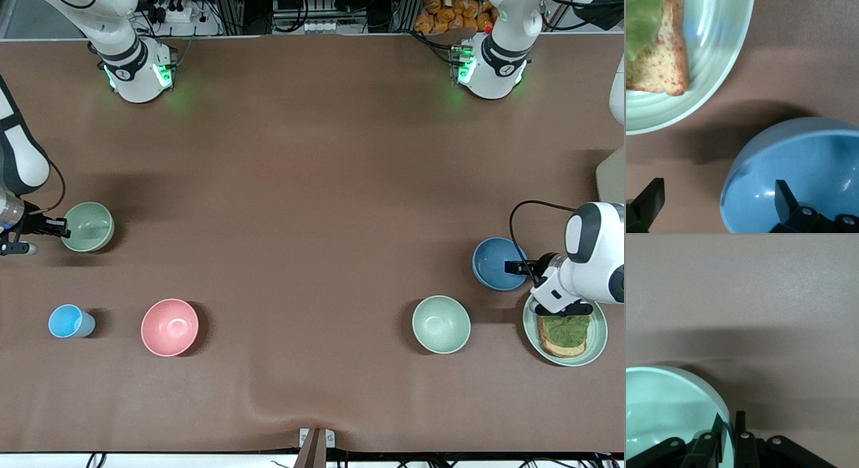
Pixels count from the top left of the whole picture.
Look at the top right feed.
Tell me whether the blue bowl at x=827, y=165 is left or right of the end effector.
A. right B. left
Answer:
A
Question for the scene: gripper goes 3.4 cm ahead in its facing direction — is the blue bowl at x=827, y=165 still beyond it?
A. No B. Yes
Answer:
A
